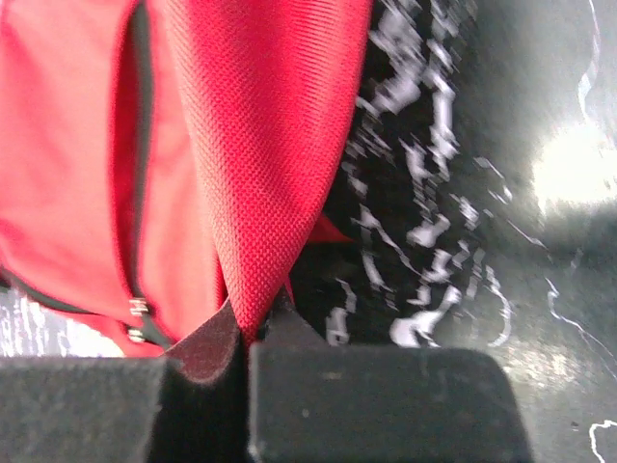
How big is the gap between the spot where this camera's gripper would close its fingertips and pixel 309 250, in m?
0.130

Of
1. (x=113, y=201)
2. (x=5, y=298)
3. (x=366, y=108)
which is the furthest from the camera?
(x=5, y=298)

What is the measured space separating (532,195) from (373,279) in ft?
0.311

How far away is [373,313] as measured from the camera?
25.2 centimetres

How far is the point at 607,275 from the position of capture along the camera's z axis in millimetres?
182

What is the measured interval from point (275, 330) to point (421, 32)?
0.187 meters

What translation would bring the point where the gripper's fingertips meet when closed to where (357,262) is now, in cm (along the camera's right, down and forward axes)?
(4.6, 0.0, 10.7)

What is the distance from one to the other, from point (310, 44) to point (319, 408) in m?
0.112

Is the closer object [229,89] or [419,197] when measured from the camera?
[229,89]

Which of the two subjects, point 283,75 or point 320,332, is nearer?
point 283,75

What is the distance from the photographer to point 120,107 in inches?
12.25

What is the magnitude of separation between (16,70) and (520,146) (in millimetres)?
375

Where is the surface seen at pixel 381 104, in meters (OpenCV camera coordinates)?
(0.040, -0.070, 0.234)

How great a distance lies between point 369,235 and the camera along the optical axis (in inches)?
9.76

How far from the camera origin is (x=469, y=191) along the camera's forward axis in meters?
0.212

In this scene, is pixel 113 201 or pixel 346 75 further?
pixel 113 201

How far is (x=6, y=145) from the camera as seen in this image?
0.343 metres

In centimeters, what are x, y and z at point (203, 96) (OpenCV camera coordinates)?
(-2.7, -3.4, 10.4)

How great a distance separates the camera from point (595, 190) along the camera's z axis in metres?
0.181

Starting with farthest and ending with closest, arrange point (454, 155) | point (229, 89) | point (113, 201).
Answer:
point (113, 201) > point (454, 155) > point (229, 89)

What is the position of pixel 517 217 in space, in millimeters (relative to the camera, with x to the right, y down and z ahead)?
(97, -6, 200)

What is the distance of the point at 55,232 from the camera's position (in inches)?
13.73

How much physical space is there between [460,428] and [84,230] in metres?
0.366

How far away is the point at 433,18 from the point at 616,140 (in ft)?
0.329

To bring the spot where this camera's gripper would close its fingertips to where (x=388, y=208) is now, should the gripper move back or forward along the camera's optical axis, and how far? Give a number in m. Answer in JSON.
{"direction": "forward", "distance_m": 0.090}

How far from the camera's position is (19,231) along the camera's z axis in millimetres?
356

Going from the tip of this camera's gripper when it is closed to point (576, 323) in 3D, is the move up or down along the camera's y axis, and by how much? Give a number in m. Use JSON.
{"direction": "down", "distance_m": 0.022}
